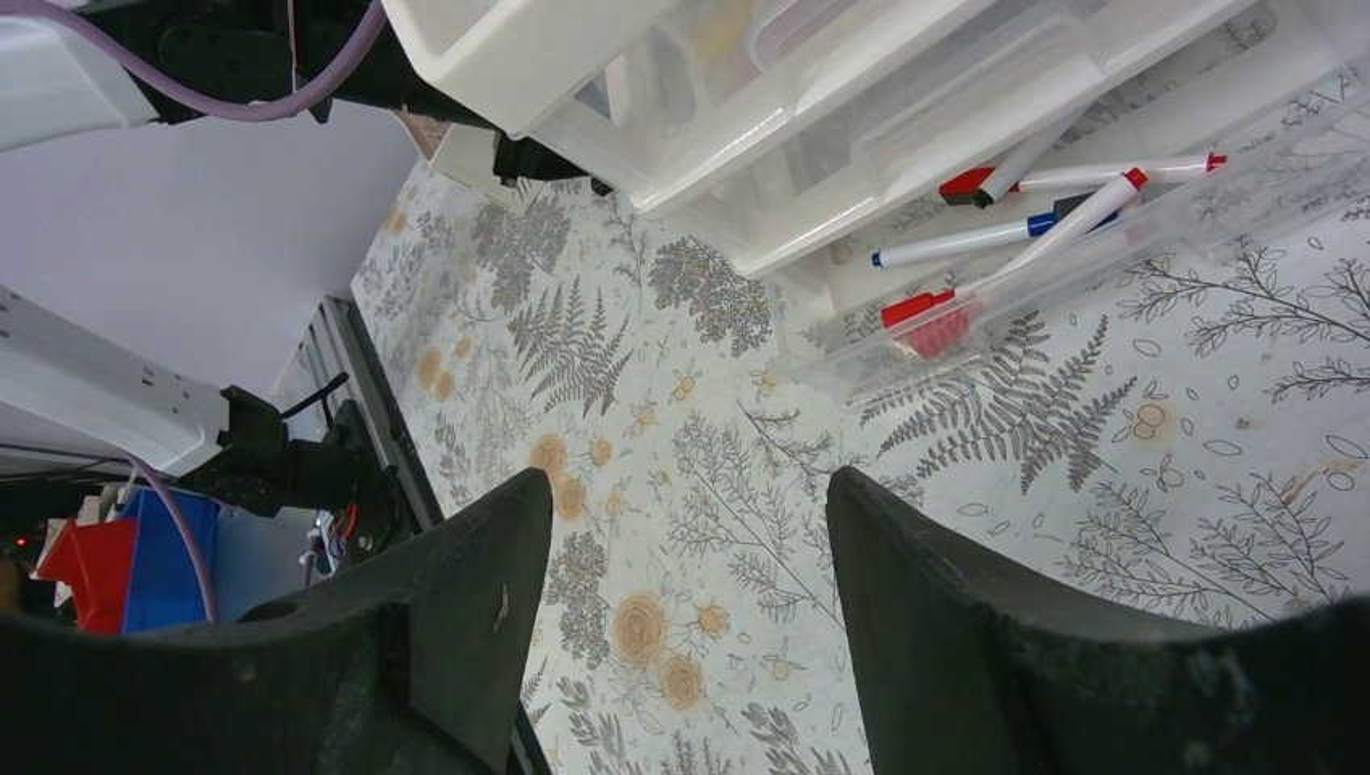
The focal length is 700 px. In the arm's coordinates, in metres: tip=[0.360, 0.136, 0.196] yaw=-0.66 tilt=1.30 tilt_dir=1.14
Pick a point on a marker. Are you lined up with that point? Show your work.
Marker: at (986, 238)
Going straight down, the gripper lands at: (992, 558)
Error right in the image ~ 0.022 m
Error up in the image ~ 0.136 m
Image right, in the arm's axes = (cos(yaw), sin(yaw)) = (cos(-0.66), sin(-0.66)) = (0.790, -0.613)
Image up, in the arm's axes = (-sin(yaw), cos(yaw)) = (0.613, 0.790)
Move = error right * image right + error up * image up = 0.022 * (0.790, -0.613) + 0.136 * (0.613, 0.790) = (0.101, 0.094) m
Target = tip + move = (0.360, 0.136) + (0.101, 0.094) = (0.461, 0.230) m
Length of the move = sqrt(0.101**2 + 0.094**2) = 0.138 m
Lined up (within 0.02 m)? 0.138 >= 0.02, so no
